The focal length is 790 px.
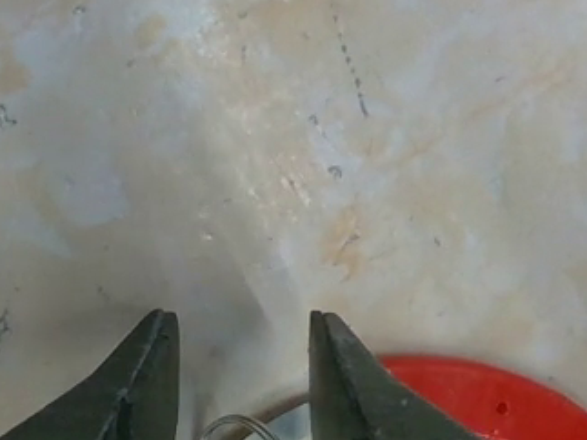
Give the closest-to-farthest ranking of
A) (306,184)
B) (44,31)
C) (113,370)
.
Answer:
1. (113,370)
2. (44,31)
3. (306,184)

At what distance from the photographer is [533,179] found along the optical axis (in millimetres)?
187

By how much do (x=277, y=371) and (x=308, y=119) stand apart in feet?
0.175

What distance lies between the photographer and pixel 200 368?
0.522 feet

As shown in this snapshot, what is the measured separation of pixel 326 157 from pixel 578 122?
0.219ft

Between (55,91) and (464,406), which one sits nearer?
(55,91)

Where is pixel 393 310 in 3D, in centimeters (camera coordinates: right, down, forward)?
(2.2, 2.0, 17.6)

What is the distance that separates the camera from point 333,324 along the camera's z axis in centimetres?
14.0

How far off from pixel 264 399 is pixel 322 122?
5.9 cm

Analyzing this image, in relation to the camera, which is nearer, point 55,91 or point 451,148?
point 55,91

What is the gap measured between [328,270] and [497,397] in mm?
55

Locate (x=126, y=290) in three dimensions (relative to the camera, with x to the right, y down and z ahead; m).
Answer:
(-0.033, 0.014, 0.151)

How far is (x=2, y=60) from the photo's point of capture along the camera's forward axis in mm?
136

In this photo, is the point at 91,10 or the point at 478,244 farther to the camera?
the point at 478,244

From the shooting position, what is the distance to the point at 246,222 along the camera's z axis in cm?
15.9

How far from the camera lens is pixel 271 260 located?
0.162 metres

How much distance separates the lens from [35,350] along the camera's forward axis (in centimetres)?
14.5

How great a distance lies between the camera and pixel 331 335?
0.427 ft

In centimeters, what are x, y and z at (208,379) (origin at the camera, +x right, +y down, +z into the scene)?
(-1.8, 3.3, 16.0)

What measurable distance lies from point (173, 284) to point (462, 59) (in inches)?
3.13

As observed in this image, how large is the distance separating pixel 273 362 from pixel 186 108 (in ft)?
0.185

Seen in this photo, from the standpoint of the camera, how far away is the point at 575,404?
20.0cm

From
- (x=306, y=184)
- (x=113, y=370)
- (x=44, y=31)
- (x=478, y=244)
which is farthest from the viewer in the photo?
(x=478, y=244)
